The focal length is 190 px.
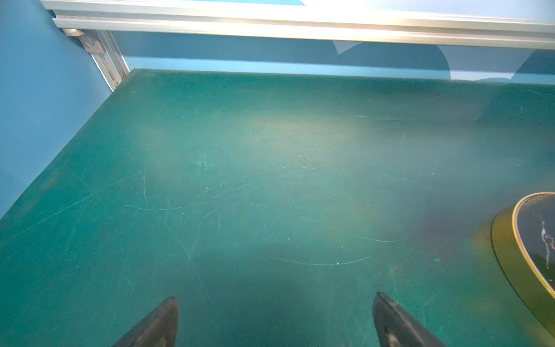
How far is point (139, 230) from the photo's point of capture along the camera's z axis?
0.573ft

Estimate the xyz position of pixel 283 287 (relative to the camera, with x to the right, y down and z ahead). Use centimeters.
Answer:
(0.7, 6.9, 15.1)

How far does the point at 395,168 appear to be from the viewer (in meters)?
0.231

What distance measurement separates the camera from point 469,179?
225mm

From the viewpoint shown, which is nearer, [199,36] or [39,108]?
[39,108]

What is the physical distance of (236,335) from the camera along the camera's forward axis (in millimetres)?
133

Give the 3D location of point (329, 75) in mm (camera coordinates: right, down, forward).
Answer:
(103, -203, 363)

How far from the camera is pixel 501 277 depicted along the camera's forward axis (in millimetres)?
162

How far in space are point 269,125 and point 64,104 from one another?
291 mm

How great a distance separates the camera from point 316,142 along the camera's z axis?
25.1 centimetres

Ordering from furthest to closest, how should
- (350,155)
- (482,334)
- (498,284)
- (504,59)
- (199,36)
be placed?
(504,59) > (199,36) > (350,155) > (498,284) > (482,334)

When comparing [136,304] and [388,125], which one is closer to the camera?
[136,304]

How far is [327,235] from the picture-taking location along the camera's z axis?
0.178 m

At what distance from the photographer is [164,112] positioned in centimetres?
27.6

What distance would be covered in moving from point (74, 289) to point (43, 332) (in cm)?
2.6

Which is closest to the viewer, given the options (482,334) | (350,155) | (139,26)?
(482,334)

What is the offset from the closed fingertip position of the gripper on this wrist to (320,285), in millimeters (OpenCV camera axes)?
(37, 17, 59)

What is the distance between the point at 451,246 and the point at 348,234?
93mm

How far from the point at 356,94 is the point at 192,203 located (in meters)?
0.303

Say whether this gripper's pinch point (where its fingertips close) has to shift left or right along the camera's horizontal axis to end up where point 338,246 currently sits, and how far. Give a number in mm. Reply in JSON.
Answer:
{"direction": "right", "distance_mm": 58}

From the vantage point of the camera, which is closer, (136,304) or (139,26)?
(136,304)

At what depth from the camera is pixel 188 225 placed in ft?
0.586

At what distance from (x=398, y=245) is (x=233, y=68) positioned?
1.207ft

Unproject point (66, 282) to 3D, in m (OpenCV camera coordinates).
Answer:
(-0.157, 0.063, 0.148)

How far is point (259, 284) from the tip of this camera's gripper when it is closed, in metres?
0.061

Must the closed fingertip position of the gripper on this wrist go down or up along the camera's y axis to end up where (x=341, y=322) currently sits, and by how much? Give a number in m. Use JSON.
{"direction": "down", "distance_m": 0.036}

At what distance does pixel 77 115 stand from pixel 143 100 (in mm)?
104
